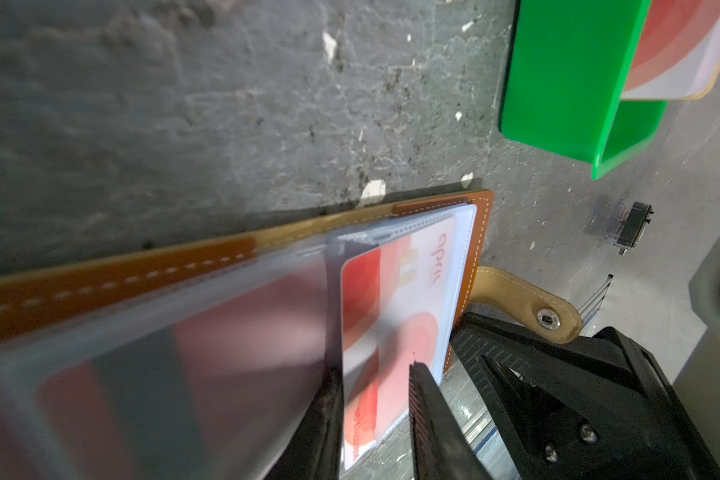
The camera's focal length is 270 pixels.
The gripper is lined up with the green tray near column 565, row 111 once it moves 6.8 centimeters right and 7.9 centimeters up.
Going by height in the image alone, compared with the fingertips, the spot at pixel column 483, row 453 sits lower.
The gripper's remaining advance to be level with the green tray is 4.2 centimeters.
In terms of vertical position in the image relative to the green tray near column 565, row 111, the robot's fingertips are further down.
